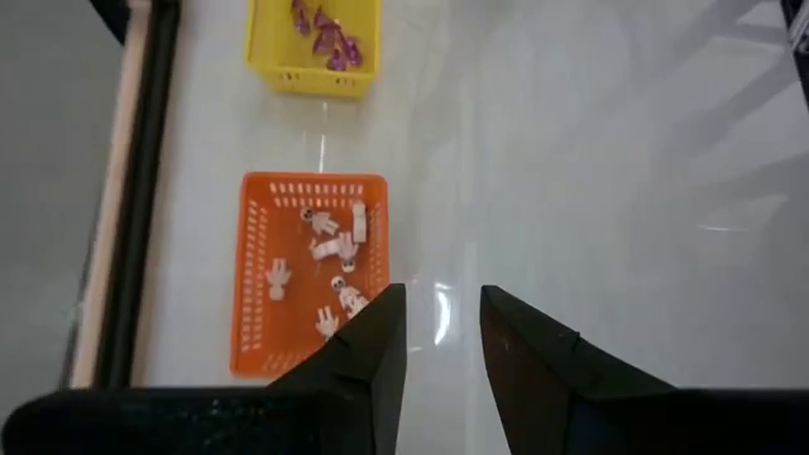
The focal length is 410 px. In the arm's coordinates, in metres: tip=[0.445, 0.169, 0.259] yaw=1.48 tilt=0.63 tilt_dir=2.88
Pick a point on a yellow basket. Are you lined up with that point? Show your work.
Yellow basket: pixel (276, 54)
Where the gripper would land if lowered vertically: (386, 333)
Error right in the image ≈ -0.111 m
Error up in the image ≈ 0.264 m
Image right, in the arm's axes = (cos(yaw), sin(yaw)) = (cos(1.48), sin(1.48)) = (0.091, 0.996)
Image up, in the arm's axes = (-sin(yaw), cos(yaw)) = (-0.996, 0.091)
Move = error right × image right + error up × image up = -0.111 × (0.091, 0.996) + 0.264 × (-0.996, 0.091) = (-0.273, -0.087) m
New position = tip + move = (0.445, 0.169) + (-0.273, -0.087) = (0.172, 0.082) m
Length of the move = √((-0.273)² + (-0.087)²) = 0.287 m
Lined up (within 0.02 m)? 0.287 ≥ 0.02, so no
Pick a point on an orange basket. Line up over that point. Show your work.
Orange basket: pixel (276, 339)
Where the gripper would land if lowered vertically: (386, 333)
Error right in the image ≈ -0.092 m
Error up in the image ≈ -0.005 m
Image right, in the arm's axes = (cos(yaw), sin(yaw)) = (cos(1.48), sin(1.48)) = (0.091, 0.996)
Image up, in the arm's axes = (-sin(yaw), cos(yaw)) = (-0.996, 0.091)
Move = error right × image right + error up × image up = -0.092 × (0.091, 0.996) + (-0.005) × (-0.996, 0.091) = (-0.003, -0.092) m
New position = tip + move = (0.445, 0.169) + (-0.003, -0.092) = (0.442, 0.077) m
Length of the move = √((-0.003)² + (-0.092)²) = 0.092 m
Lined up before moving (within 0.02 m)? 0.092 ≥ 0.02, so no
